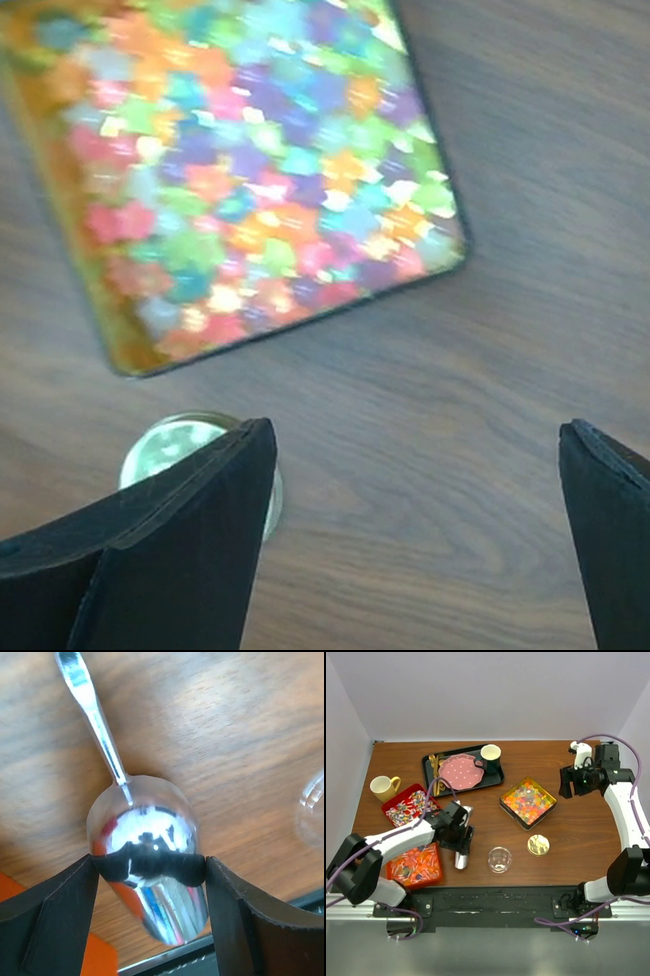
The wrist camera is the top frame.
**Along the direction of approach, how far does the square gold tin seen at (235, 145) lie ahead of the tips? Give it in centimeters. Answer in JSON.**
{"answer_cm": 19.2}

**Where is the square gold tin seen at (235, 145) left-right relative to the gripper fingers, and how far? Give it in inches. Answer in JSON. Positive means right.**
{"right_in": -3.4}

